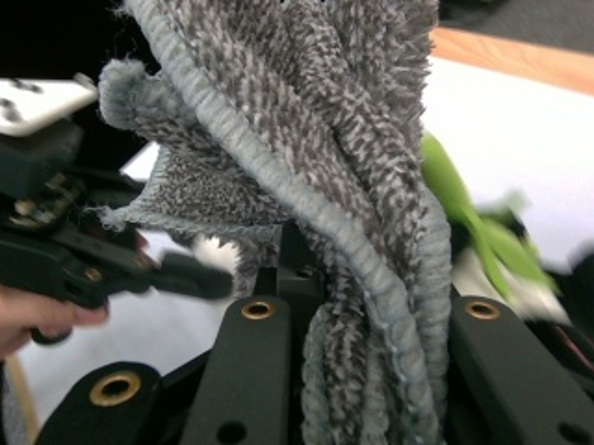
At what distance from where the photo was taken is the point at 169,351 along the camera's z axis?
1.118ft

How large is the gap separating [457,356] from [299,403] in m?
0.03

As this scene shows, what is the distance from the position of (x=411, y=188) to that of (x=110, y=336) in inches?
14.79

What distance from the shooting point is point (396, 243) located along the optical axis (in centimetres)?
7.5

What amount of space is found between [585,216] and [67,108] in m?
0.32

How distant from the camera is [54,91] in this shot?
22.1 centimetres

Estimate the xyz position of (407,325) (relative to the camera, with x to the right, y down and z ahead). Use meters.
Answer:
(0.019, 0.018, 0.069)

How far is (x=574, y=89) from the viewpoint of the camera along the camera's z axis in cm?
34.0

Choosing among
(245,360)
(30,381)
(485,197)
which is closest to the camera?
(245,360)

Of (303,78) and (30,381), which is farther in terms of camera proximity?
(30,381)

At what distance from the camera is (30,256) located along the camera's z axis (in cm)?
18.8

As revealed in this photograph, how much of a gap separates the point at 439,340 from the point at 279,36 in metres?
0.07

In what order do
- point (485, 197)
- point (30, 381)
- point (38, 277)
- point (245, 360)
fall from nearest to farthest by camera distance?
point (245, 360) < point (38, 277) < point (485, 197) < point (30, 381)

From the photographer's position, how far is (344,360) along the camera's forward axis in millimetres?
73

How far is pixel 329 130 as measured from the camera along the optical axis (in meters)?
0.08

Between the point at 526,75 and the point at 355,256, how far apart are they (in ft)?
1.28

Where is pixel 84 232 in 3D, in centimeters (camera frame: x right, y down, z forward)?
(-11.4, 0.6, 22.2)

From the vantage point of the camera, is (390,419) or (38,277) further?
(38,277)

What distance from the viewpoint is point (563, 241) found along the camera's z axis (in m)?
0.26

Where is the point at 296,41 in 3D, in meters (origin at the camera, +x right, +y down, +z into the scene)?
(0.000, -0.038, 0.083)

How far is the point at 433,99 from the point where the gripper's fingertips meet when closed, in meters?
0.32

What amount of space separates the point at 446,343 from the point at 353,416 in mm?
21

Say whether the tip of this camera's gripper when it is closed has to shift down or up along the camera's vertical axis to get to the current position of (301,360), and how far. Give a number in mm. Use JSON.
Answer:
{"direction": "down", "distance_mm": 20}

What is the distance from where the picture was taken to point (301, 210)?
73mm

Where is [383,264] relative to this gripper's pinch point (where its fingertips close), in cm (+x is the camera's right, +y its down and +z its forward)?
(0.2, 0.1, -3.9)

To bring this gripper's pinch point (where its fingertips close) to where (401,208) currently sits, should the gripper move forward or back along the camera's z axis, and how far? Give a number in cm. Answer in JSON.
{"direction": "back", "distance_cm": 3.7}

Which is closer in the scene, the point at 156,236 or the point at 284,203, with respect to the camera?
the point at 284,203
